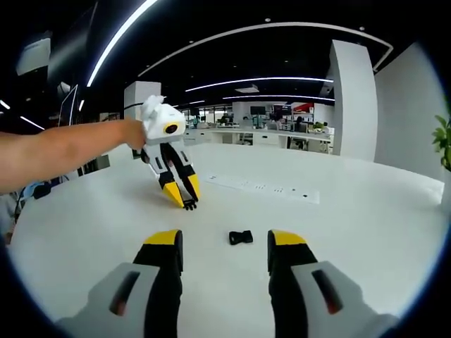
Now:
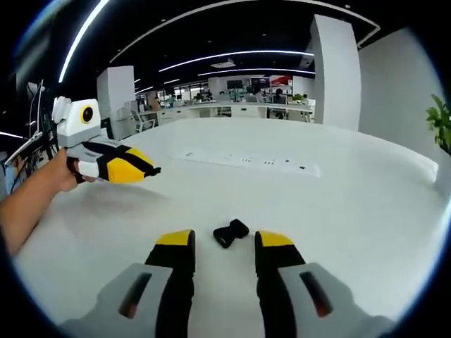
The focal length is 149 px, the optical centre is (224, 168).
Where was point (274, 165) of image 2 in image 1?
[282, 192]
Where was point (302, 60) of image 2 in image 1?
[323, 87]
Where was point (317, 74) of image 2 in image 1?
[336, 101]
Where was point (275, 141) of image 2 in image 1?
[287, 171]
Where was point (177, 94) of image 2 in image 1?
[201, 115]
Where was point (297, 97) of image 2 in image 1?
[317, 125]
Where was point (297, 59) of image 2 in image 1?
[317, 86]
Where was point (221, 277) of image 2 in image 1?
[226, 268]
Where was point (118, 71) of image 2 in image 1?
[145, 86]
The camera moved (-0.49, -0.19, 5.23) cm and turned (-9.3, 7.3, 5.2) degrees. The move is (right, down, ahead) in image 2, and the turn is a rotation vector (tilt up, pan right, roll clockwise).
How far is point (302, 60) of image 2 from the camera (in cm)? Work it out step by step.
Match in image 1: (323, 87)
Lens distortion: too large to triangulate
Depth by eye ≈ 336.7 cm
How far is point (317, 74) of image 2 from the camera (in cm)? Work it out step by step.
Match in image 1: (336, 101)
Lens distortion: too large to triangulate
Depth by eye ≈ 168.6 cm
